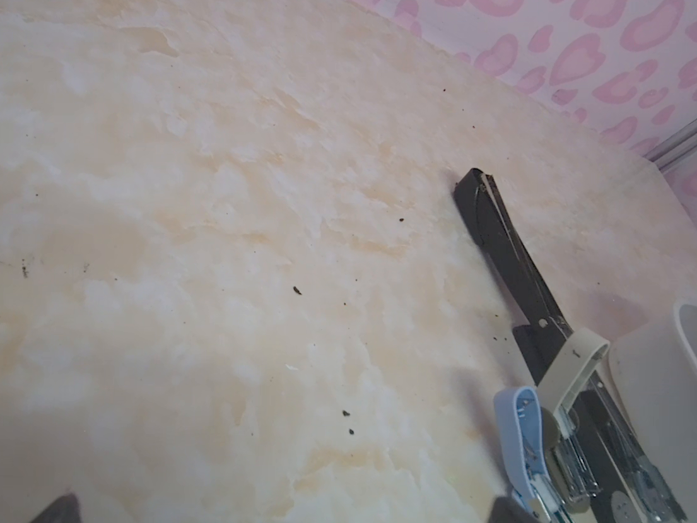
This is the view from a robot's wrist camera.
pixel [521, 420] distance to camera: 0.284 m
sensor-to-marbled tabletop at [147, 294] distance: 0.206 m
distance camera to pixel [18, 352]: 0.161 m
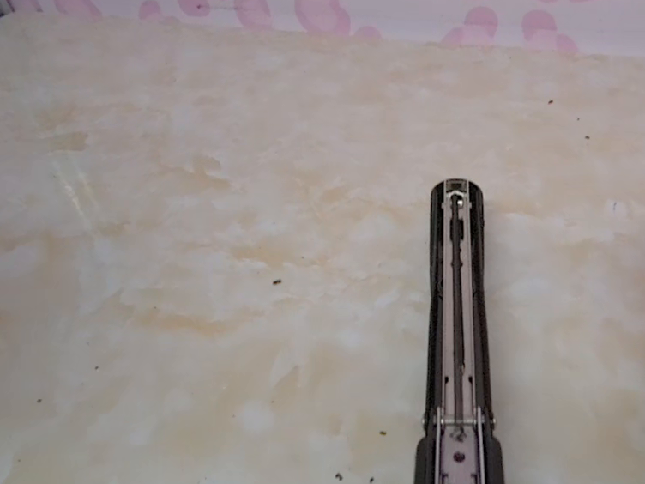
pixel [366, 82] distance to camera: 0.471 m
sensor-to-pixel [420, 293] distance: 0.280 m
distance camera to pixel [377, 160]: 0.381 m
